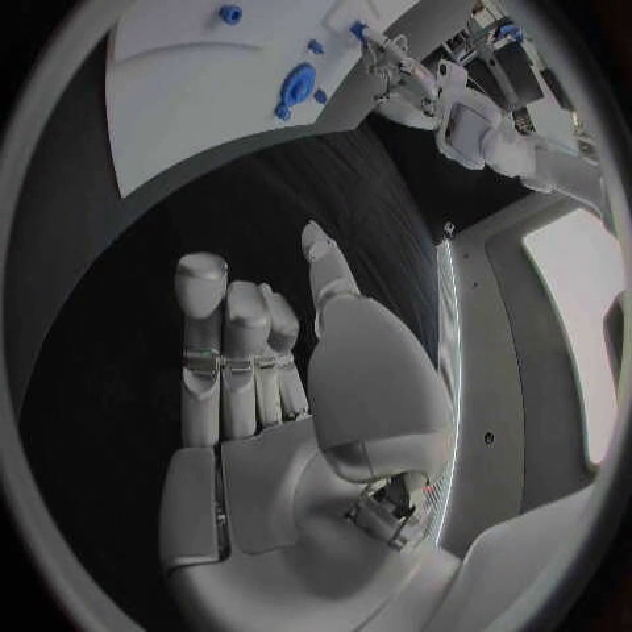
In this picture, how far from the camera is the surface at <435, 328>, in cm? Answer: 160.6 cm
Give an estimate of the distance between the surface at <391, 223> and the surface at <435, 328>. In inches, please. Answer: 38.9 in
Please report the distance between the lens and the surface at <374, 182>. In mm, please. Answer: 1415 mm
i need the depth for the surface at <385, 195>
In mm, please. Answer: 1492 mm
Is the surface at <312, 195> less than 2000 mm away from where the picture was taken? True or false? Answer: true
